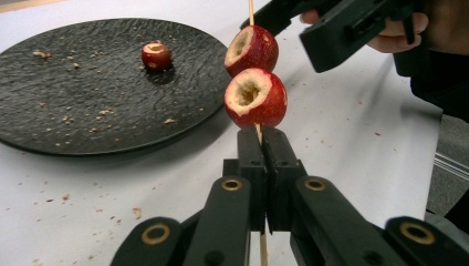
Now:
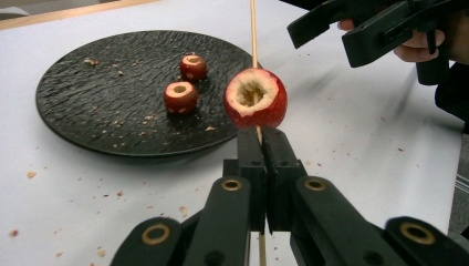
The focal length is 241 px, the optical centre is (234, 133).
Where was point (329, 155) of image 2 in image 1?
[301, 144]
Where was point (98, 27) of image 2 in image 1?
[58, 17]
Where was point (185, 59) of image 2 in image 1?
[146, 47]
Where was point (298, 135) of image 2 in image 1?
hidden
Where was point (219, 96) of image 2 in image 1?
[184, 86]
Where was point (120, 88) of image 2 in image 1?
[74, 81]
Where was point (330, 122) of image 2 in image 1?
[304, 108]
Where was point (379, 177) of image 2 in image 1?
[354, 165]
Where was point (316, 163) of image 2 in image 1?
hidden
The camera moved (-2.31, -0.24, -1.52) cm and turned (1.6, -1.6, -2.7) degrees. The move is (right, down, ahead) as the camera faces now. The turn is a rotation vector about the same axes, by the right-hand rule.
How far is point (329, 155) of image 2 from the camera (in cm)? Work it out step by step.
Same point in image 1: (301, 144)
Lens distortion: small
With the camera's turn undone = (301, 144) rotated by (-1.6, 1.6, 2.7) degrees = (308, 154)
Disparity in x = 308 − 329 = -21 px
Pixels from centre = 308 − 234 = 74 px
Depth = (focal length × move right − pixels from centre × move ahead) ÷ disparity = (241 × (-2.31) − 74 × (-1.52)) ÷ (-21) = (-556.71 − (-112.48)) ÷ (-21) = -444.23 ÷ (-21) = 21.2 cm
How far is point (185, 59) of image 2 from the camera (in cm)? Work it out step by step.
Same point in image 1: (146, 47)
Lens distortion: small
With the camera's turn undone = (146, 47) rotated by (-1.6, 1.6, 2.7) degrees = (158, 51)
Disparity in x = 158 − 185 = -27 px
Pixels from centre = 158 − 234 = -76 px
Depth = (focal length × move right − pixels from centre × move ahead) ÷ disparity = (241 × (-2.31) − (-76) × (-1.52)) ÷ (-27) = (-556.71 − 115.52) ÷ (-27) = -672.23 ÷ (-27) = 24.9 cm
